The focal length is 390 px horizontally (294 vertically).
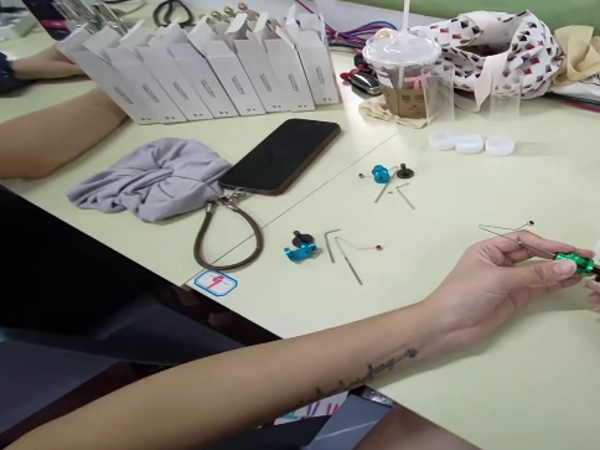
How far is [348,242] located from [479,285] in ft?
0.521

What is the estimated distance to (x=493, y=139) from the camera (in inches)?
16.25

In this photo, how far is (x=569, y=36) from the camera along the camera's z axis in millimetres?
407

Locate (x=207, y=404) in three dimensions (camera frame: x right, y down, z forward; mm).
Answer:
(-48, 141, 283)

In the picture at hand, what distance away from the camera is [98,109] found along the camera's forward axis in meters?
0.644

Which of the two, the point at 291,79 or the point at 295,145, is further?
the point at 295,145

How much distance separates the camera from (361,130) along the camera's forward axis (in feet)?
1.685

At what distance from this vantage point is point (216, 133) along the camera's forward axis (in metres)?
0.599

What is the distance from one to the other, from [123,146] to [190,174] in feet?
0.586

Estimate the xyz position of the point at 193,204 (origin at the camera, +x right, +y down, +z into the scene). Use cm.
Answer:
(-10.0, -3.0, 48.3)

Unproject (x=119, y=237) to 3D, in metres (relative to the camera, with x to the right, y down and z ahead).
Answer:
(-0.164, 0.014, 0.491)

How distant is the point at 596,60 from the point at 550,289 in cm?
39.1

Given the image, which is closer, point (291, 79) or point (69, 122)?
point (291, 79)

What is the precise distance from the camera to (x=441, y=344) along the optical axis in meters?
0.263

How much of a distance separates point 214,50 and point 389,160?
0.888 feet

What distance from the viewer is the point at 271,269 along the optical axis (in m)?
0.398

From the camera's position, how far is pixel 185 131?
0.628 meters

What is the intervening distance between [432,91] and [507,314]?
0.365 m

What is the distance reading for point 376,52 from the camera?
444 mm

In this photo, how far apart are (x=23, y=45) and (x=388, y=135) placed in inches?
34.48
